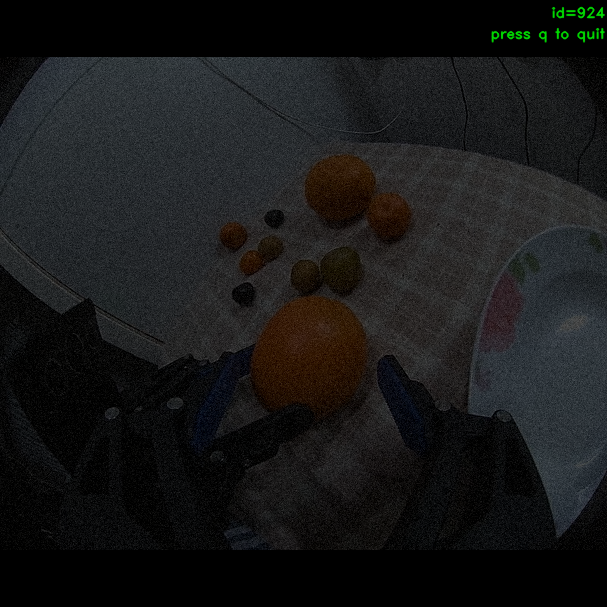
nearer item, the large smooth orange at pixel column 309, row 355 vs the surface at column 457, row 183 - the large smooth orange at pixel column 309, row 355
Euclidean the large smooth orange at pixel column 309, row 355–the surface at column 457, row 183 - 225 mm
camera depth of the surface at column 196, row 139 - 262 mm
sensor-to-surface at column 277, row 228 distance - 315 mm
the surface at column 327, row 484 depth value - 126 mm
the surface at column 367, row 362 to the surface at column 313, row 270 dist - 94 mm
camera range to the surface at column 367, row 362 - 157 mm
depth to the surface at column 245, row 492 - 153 mm
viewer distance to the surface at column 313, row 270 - 207 mm
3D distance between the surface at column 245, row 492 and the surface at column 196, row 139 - 441 mm
